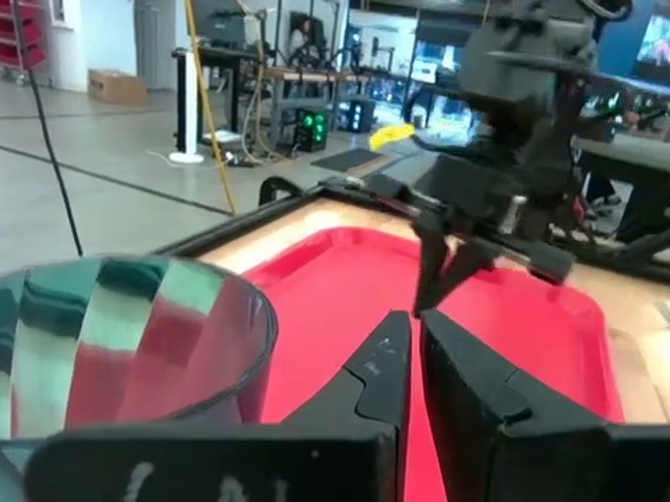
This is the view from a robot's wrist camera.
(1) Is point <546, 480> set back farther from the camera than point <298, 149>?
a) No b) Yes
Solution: a)
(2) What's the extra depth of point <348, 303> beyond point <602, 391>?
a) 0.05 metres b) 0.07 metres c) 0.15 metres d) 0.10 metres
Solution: d)
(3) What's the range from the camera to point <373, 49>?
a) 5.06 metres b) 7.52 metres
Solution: a)
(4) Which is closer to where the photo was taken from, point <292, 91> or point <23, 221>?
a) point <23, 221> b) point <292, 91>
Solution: a)
